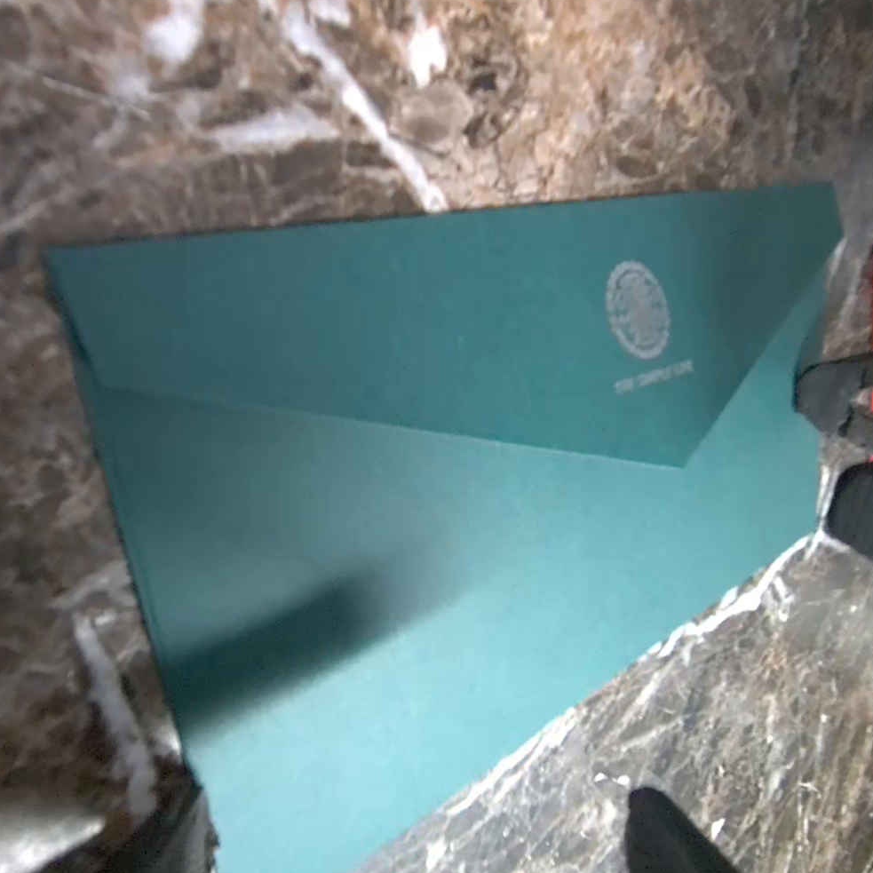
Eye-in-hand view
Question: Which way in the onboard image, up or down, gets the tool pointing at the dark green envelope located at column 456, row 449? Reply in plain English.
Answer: In this camera frame, the fingers aim at the dark green envelope once they move up.

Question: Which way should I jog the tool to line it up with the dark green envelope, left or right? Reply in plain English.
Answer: To reach the dark green envelope, the hand has to go right.

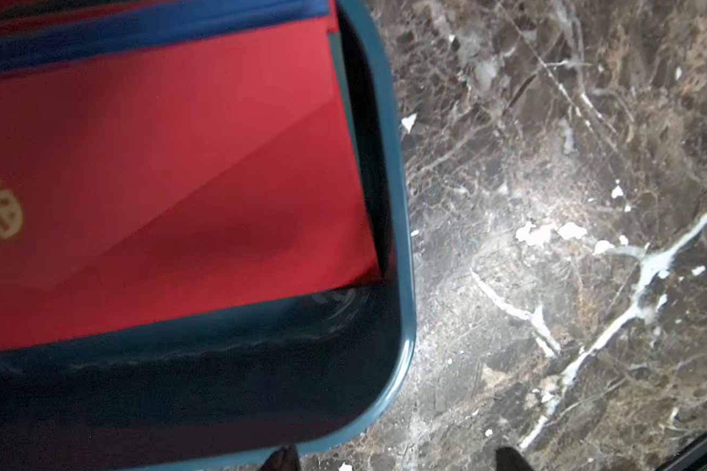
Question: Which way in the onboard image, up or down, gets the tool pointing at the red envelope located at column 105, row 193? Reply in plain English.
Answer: In this camera frame, the fingers aim at the red envelope located at column 105, row 193 once they move up.

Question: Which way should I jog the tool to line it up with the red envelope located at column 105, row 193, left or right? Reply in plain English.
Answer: To reach the red envelope located at column 105, row 193, the hand has to go left.

